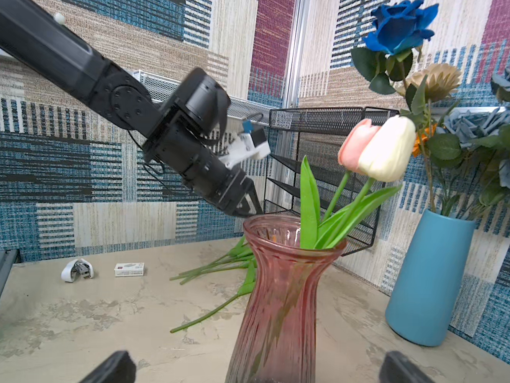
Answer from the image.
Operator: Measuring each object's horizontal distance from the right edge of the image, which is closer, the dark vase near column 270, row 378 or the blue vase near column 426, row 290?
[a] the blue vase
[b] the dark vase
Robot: a
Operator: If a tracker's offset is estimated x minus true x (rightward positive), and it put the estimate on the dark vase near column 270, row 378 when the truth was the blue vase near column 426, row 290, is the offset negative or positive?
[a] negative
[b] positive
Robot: a
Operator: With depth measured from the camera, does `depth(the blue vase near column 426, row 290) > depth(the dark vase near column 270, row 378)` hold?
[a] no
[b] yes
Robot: b
